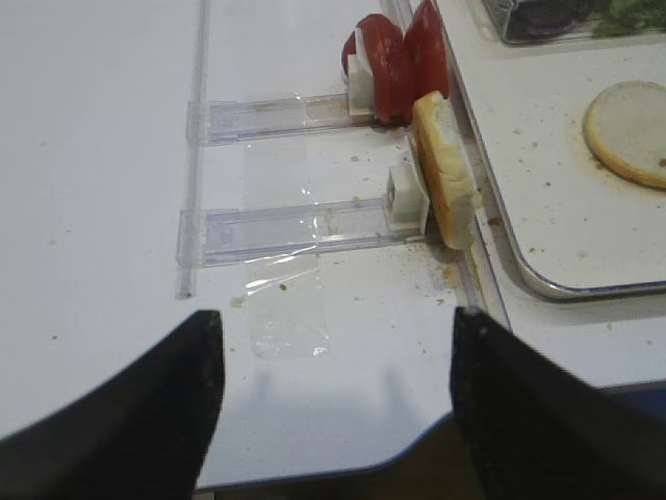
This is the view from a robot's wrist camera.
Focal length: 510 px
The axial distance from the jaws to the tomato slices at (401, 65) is twenty-five centimetres.
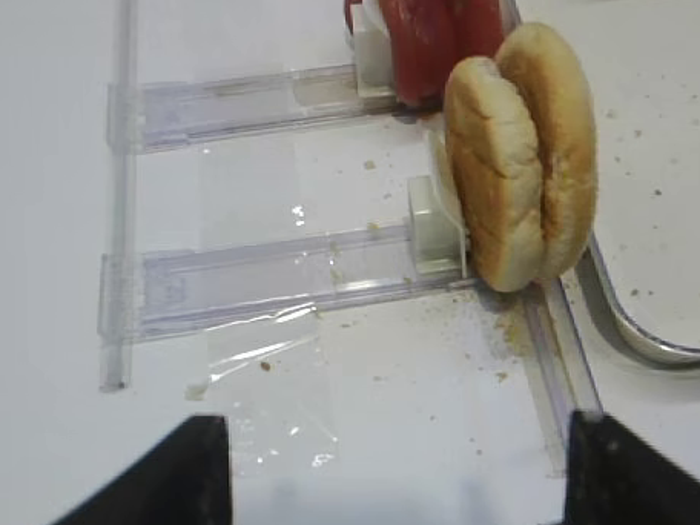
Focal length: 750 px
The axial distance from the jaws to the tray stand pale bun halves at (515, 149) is fourteen centimetres.
